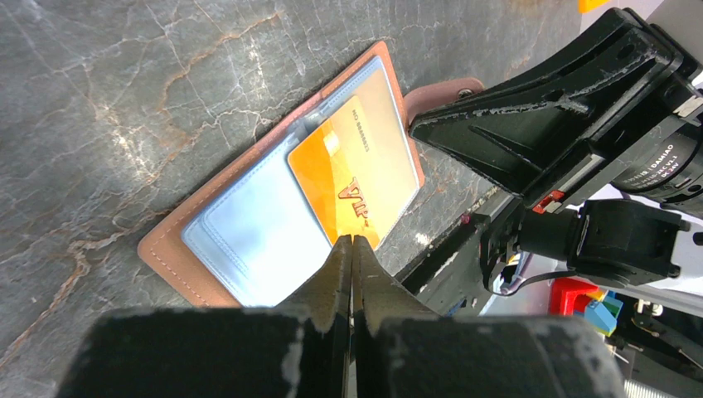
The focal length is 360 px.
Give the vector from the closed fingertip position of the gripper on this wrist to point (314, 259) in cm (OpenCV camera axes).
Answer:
(-1.9, 1.1, 2.9)

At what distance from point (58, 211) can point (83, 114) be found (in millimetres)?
30

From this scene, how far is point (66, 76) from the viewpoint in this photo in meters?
0.10

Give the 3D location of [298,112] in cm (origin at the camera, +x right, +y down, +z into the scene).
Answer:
(-2.7, -4.0, 16.3)

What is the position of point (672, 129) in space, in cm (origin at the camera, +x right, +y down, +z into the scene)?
(14.7, -3.3, 16.5)

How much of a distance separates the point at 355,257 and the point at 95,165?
3.39 inches

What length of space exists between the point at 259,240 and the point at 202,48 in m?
0.08

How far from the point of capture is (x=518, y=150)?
21.2 cm

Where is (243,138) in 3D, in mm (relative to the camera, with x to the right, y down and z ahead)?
(-47, -26, 147)

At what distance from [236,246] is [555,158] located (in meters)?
0.18

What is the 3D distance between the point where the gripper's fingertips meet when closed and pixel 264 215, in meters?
0.04

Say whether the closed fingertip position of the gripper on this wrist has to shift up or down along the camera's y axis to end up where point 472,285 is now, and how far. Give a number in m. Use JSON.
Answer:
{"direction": "down", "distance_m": 0.071}

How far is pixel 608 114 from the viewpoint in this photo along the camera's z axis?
0.577 ft

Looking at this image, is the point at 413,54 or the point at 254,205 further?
the point at 413,54

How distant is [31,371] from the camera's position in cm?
10.9

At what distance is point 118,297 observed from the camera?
12.3 cm

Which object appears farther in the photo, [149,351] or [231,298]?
[231,298]

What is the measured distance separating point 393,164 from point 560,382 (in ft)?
0.63

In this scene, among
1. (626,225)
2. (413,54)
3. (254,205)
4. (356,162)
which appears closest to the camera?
(254,205)

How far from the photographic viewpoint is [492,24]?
0.30m

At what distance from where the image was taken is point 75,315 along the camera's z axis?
0.373 ft

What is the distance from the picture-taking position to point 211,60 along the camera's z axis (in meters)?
0.13

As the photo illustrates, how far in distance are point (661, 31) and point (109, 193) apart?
0.25 metres

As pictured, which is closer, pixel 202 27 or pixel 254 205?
pixel 202 27

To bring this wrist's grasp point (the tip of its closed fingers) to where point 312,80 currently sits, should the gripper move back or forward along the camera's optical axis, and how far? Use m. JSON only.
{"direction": "forward", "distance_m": 0.020}

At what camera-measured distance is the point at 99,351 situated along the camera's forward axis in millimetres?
31

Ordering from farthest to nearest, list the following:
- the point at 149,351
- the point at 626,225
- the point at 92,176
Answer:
1. the point at 626,225
2. the point at 92,176
3. the point at 149,351
